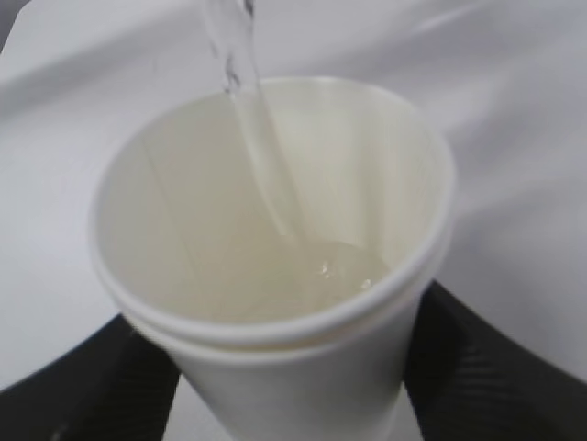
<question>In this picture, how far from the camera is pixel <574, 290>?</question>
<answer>15.9 cm.</answer>
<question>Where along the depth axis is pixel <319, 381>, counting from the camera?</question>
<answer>7.9 cm.</answer>
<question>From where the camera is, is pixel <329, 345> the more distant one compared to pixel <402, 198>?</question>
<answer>No.</answer>
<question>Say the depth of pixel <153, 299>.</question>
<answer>9.9 cm.</answer>
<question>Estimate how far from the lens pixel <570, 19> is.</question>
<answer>25.2 cm.</answer>
